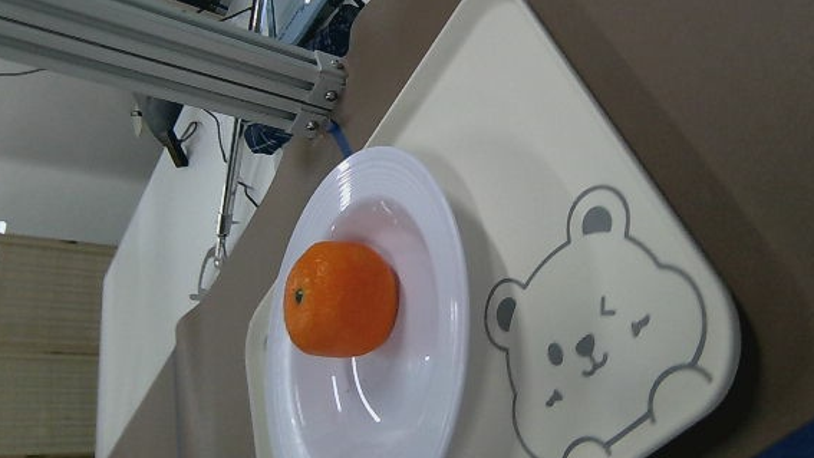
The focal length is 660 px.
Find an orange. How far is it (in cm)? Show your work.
Position in the image: (342, 286)
Edges: (340, 241), (340, 356)
Apparent size = 356 − 241 = 115 px
True size ≈ 6.1 cm
Depth = focal length × true size ÷ apparent size = 660 × 6.1 ÷ 115 = 35.0 cm
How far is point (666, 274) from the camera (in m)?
0.247
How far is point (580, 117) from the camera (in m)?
0.303
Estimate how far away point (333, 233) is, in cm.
41.5
